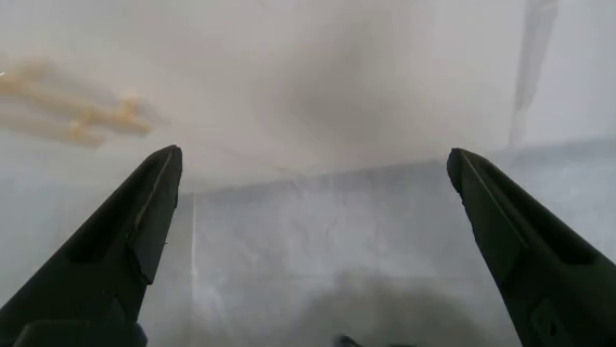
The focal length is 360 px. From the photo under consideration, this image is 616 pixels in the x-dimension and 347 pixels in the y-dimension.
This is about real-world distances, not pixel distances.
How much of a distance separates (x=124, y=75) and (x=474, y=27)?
0.248m

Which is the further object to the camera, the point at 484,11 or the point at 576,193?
the point at 576,193

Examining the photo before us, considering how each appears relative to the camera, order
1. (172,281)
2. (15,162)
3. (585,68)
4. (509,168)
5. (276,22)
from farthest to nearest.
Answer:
(172,281) > (509,168) > (15,162) > (585,68) > (276,22)

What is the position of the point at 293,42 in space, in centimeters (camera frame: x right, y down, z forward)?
(-1.0, -8.7, 23.3)

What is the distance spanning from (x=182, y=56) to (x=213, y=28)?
4.2 centimetres

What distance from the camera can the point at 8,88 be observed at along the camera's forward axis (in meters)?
0.273

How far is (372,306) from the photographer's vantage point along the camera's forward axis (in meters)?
0.779

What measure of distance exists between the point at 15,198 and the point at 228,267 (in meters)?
0.523

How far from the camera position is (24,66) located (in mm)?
241

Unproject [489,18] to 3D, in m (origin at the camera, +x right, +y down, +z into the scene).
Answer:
(0.111, -0.095, 0.219)

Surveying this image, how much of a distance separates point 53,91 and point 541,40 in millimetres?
373

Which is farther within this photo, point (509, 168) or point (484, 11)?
point (509, 168)

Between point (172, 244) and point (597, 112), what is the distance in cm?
91.5

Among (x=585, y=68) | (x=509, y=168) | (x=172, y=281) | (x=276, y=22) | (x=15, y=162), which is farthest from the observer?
(x=172, y=281)

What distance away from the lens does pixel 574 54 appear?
0.270m

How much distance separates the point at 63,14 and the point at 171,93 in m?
0.109

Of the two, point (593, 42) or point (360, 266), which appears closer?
point (593, 42)

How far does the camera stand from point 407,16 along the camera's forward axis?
0.212 m

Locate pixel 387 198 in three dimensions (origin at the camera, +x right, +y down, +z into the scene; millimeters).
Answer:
(174, 56, 791)

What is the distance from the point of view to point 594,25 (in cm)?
23.6

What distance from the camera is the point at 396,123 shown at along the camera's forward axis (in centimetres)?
39.3

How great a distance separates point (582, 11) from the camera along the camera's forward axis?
22.0cm

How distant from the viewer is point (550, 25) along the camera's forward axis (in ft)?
0.759
